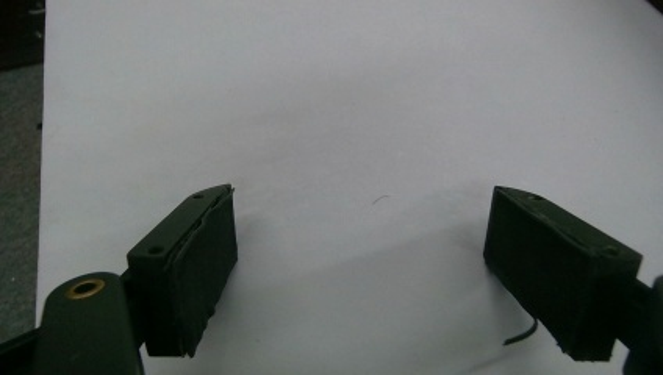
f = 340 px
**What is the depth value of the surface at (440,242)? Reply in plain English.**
In this image, the depth of the surface at (440,242) is roughly 104 millimetres.

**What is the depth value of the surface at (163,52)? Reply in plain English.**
In this image, the depth of the surface at (163,52) is roughly 136 millimetres.

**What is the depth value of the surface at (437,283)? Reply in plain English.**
In this image, the depth of the surface at (437,283) is roughly 98 millimetres.

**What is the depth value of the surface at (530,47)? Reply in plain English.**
In this image, the depth of the surface at (530,47) is roughly 136 millimetres.

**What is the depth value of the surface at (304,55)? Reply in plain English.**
In this image, the depth of the surface at (304,55) is roughly 135 millimetres.

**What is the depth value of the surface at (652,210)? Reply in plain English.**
In this image, the depth of the surface at (652,210) is roughly 107 millimetres.

